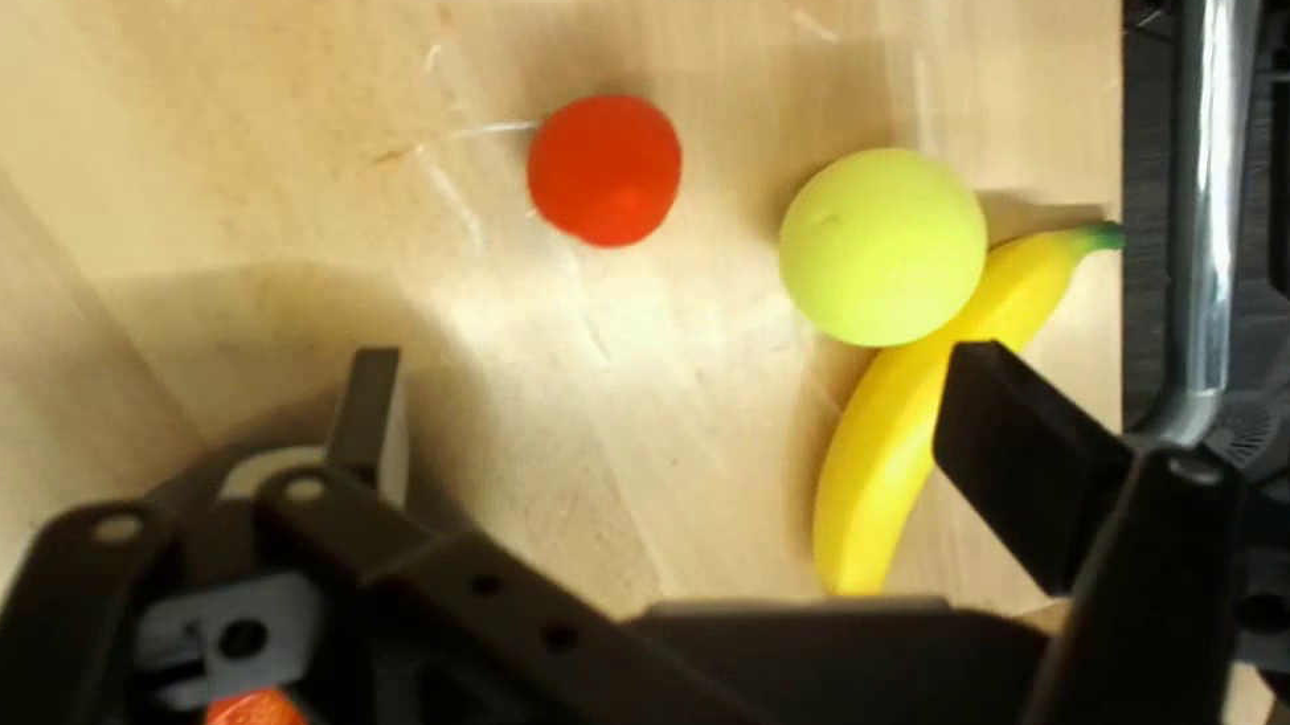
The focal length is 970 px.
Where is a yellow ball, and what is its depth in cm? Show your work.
Pixel: (880, 237)
Edges: (807, 318), (955, 178)
Size in pixels = √((955 - 807)² + (318 - 178)²) = 204 px
Physical size ≈ 6.0 cm
Depth = focal length × physical size / size in pixels = 970 × 6.0 / 204 = 28.5 cm
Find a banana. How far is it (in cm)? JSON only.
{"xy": [875, 472], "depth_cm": 35.9}
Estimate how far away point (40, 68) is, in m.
0.272
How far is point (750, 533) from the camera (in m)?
0.414
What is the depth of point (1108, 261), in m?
0.358
